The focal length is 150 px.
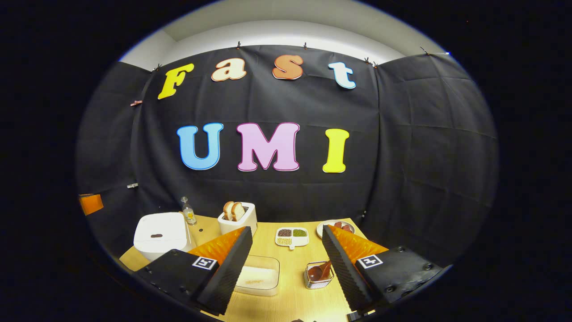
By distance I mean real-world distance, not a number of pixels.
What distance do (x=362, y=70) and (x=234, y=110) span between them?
1.072 meters

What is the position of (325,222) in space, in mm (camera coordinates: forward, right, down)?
(705, 207, 358)

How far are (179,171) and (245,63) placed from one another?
0.912m

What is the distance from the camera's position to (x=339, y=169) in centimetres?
88.0

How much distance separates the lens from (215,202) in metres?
0.801

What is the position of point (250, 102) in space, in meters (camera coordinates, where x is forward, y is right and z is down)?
(0.743, -0.217, -0.409)

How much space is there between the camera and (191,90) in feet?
2.091

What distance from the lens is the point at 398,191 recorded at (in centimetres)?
71.8

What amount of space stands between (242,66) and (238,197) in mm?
951

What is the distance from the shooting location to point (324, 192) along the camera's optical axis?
2.910ft

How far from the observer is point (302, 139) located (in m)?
0.822

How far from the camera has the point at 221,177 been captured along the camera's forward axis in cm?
78.8

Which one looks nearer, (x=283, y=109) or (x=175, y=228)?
(x=175, y=228)

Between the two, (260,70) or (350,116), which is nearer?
(260,70)

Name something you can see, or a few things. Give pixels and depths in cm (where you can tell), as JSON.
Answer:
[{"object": "small glass bottle", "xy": [188, 211]}, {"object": "metal chopstick holder", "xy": [318, 279]}, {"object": "white toaster", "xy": [244, 221], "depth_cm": 52.9}, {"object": "cooker", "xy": [160, 234]}]

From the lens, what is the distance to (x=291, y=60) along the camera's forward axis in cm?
73.4

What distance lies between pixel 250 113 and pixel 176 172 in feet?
2.102
